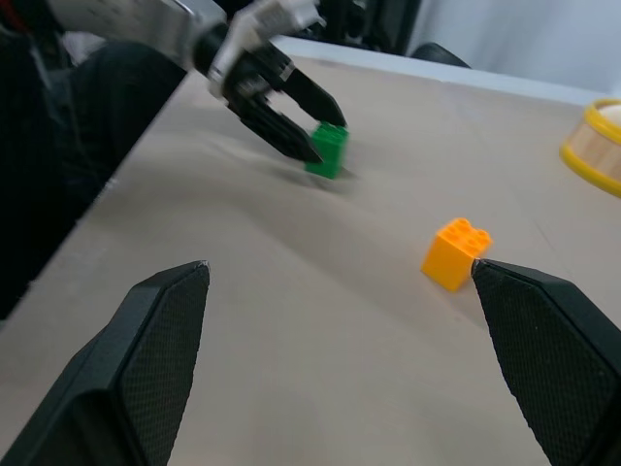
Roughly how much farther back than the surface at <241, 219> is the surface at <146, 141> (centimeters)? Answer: Along the optical axis, the surface at <146, 141> is offset behind the surface at <241, 219> by 6.5 centimeters.
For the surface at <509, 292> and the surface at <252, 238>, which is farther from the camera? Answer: Comparing how far the surface at <509, 292> and the surface at <252, 238> are from the camera, the farther is the surface at <252, 238>.
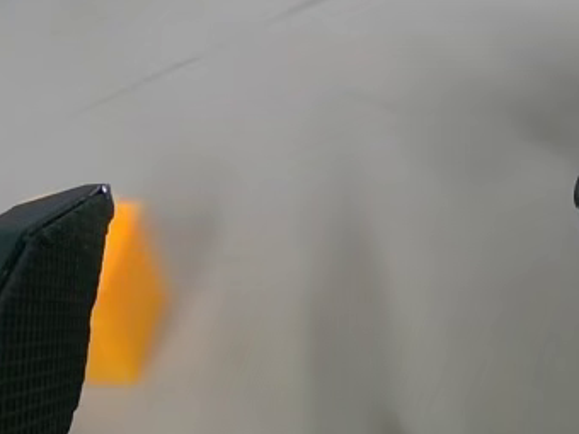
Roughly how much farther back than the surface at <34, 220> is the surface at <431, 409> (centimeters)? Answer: Along the optical axis, the surface at <431, 409> is offset behind the surface at <34, 220> by 7.7 centimeters.
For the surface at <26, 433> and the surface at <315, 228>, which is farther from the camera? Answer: Comparing how far the surface at <26, 433> and the surface at <315, 228> are from the camera, the farther is the surface at <315, 228>.
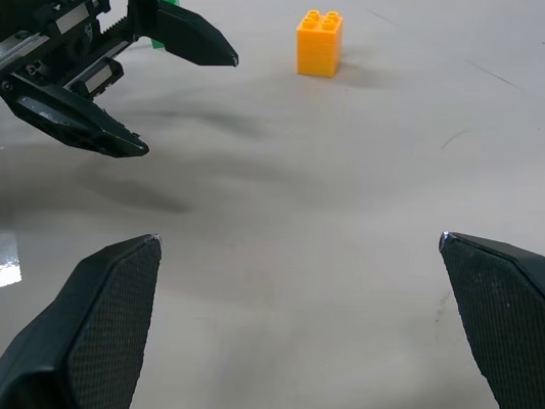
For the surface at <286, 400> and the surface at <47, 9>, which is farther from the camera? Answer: Comparing how far the surface at <286, 400> and the surface at <47, 9> are from the camera, the farther is the surface at <47, 9>.
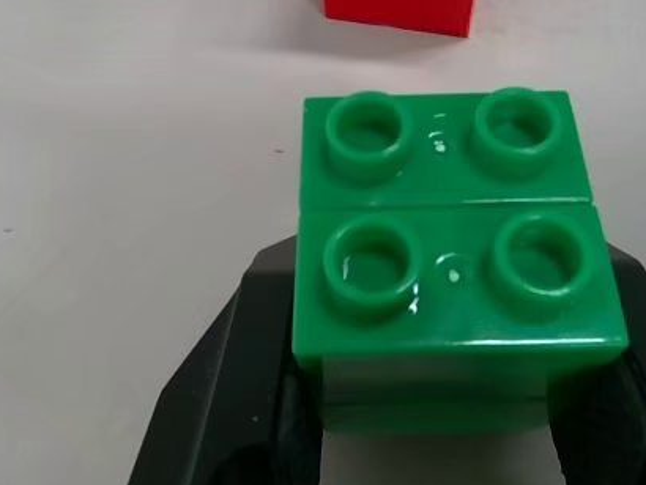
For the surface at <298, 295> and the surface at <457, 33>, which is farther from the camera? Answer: Comparing how far the surface at <298, 295> and the surface at <457, 33> are from the camera, the farther is the surface at <457, 33>.
